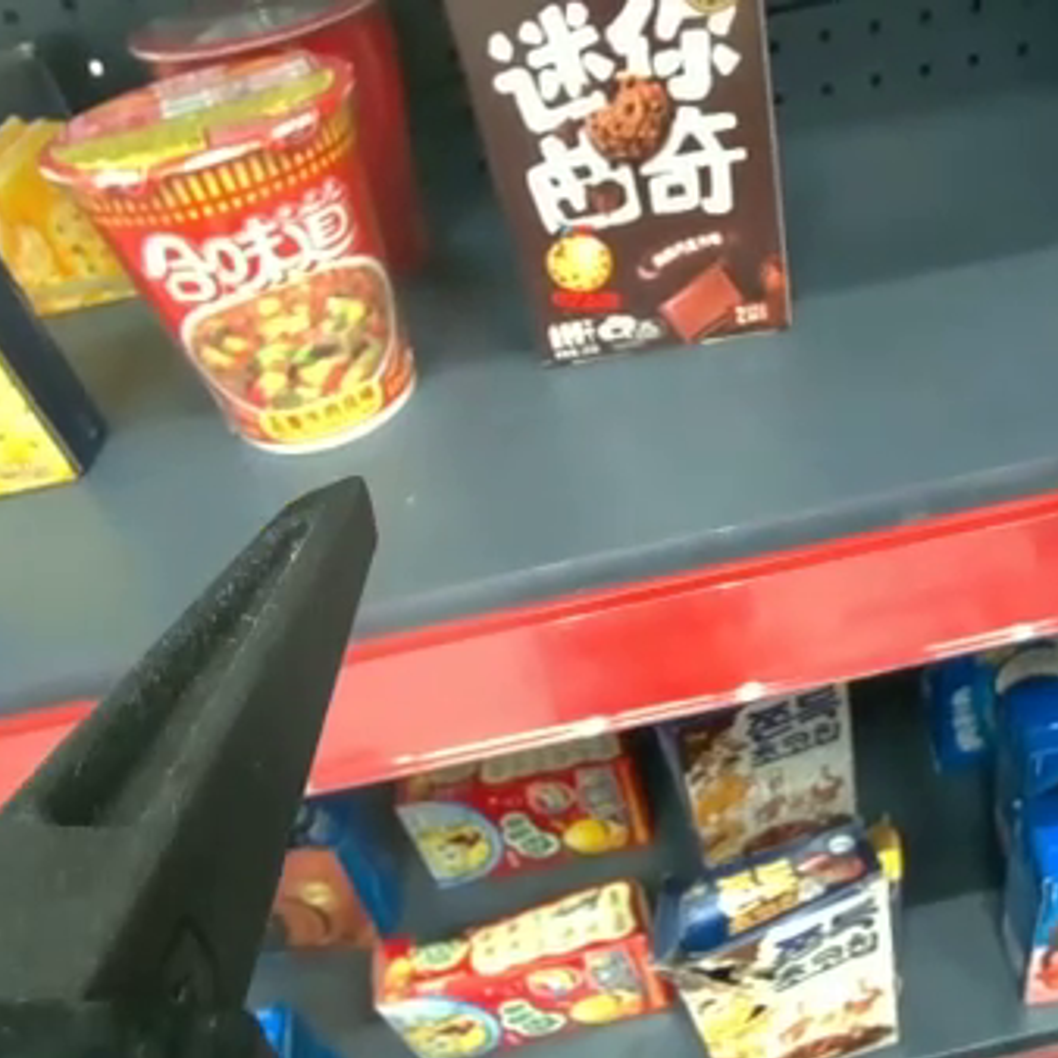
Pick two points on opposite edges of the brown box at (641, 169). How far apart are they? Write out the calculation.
True span: about 8.7 cm
Endpoints: (498, 182), (776, 157)
Span in pixels = sqrt((776 - 498)^2 + (182 - 157)^2) = 279 px
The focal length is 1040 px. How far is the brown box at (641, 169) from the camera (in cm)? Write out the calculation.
Depth = focal length * true span / span in pixels = 1040 * 8.7 / 279 = 32.4 cm
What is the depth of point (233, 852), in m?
0.09
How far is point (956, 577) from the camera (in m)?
0.29
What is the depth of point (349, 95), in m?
0.30
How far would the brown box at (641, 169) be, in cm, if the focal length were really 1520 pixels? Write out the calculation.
Depth = focal length * true span / span in pixels = 1520 * 8.7 / 279 = 47.4 cm
